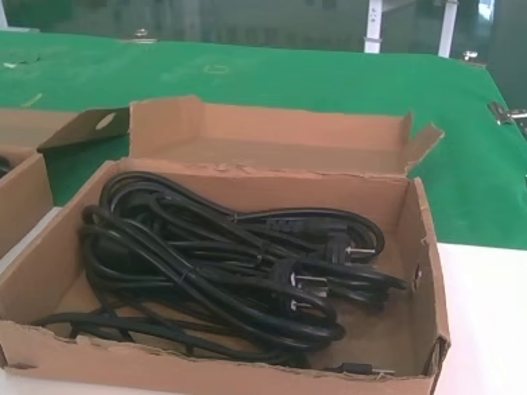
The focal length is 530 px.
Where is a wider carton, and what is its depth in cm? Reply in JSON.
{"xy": [293, 177], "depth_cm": 42.5}
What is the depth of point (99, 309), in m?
0.355
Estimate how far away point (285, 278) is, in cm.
31.2
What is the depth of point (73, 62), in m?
0.831
